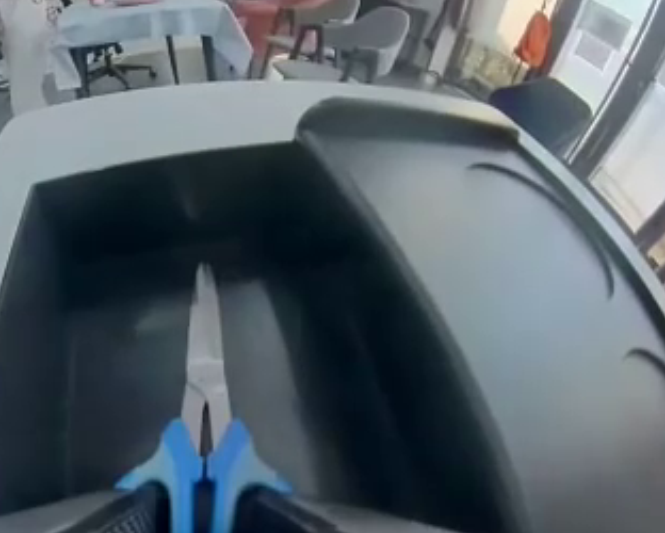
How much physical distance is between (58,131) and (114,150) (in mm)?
90

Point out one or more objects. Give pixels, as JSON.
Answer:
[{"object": "blue handles", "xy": [201, 499]}, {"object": "box tray wall", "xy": [20, 325]}]

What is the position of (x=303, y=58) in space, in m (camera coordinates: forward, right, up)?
(1.791, -0.094, 1.192)

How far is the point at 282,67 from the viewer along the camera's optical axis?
146.6 cm

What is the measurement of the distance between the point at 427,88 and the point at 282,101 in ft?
12.559

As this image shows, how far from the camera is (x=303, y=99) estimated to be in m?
0.361

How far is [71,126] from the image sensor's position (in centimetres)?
24.6

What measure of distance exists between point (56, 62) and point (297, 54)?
1156mm

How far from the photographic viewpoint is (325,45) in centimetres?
164.5

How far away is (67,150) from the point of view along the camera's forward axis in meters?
0.219

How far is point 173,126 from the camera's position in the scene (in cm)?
26.9

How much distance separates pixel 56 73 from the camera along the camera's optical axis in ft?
2.794

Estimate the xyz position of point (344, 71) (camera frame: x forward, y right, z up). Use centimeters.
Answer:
(132.7, 8.7, 80.2)

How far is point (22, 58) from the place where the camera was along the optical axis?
0.924 metres
